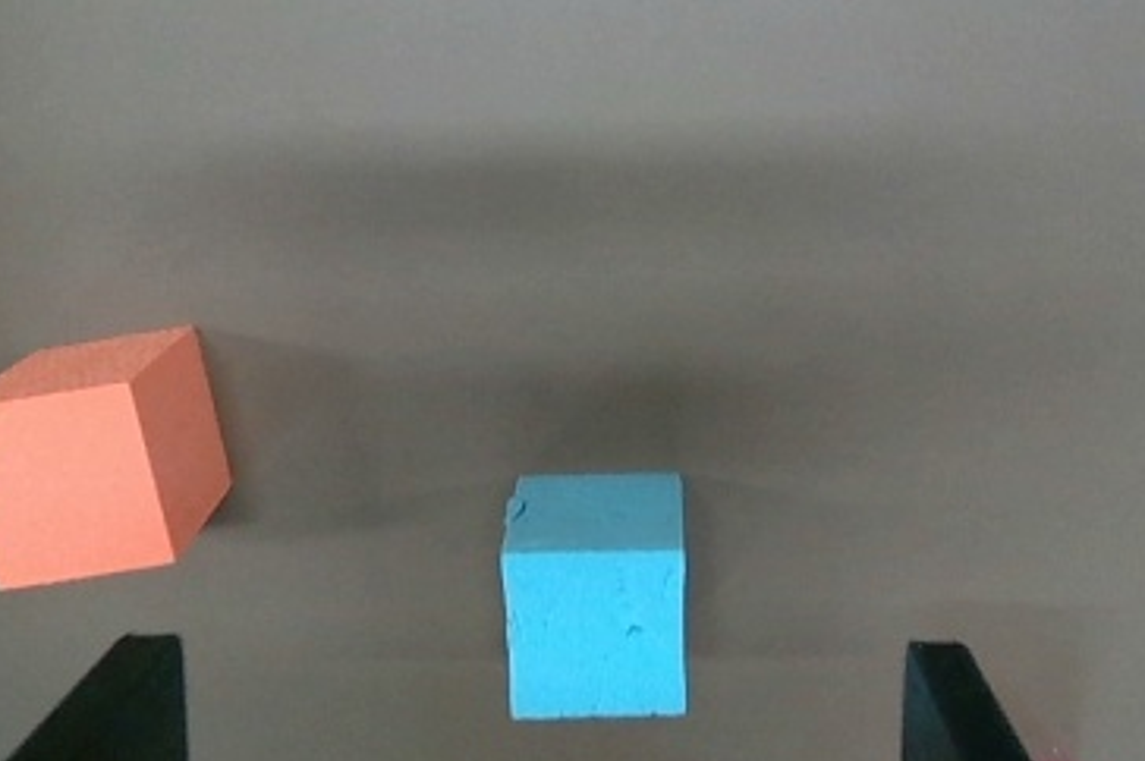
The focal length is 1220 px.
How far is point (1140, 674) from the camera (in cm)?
46.1
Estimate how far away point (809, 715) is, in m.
0.46
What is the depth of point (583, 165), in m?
0.42
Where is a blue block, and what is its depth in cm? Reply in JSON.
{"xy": [592, 558], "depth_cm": 38.6}
